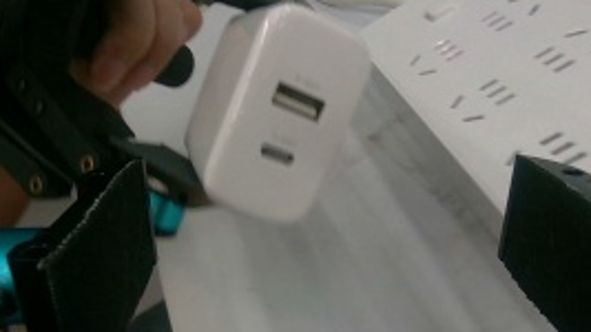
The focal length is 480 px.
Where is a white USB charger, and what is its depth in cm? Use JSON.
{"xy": [291, 63], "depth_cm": 11.8}
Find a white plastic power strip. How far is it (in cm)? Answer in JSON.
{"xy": [530, 74], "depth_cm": 19.5}
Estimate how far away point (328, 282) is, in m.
0.217
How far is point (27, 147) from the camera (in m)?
0.154
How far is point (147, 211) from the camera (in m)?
0.111
